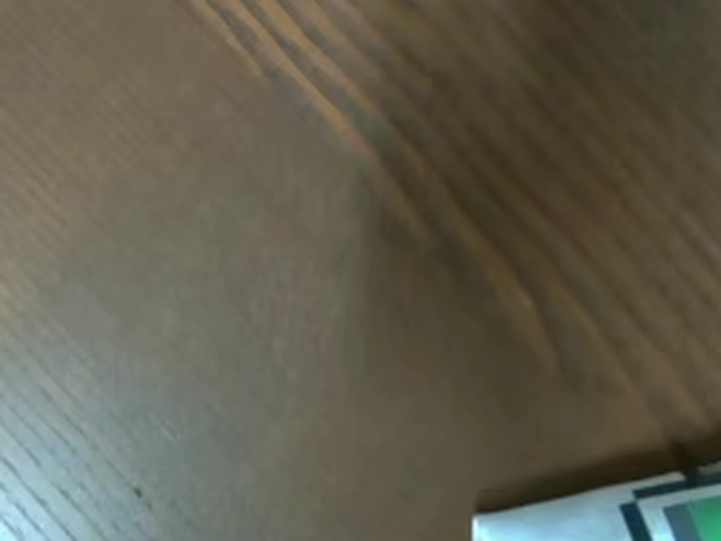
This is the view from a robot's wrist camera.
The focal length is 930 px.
The actual distance between the surface at <359, 270> and the surface at <84, 319> is close to 9 cm.
Judging by eye, the surface at <84, 319> is 30 cm from the camera.
The surface at <256, 510> sits 31 cm from the camera.
The distance between the lens and the surface at <238, 284> is 31 cm.
The estimated distance from the surface at <256, 510> to the surface at <616, 107> is 19 cm.
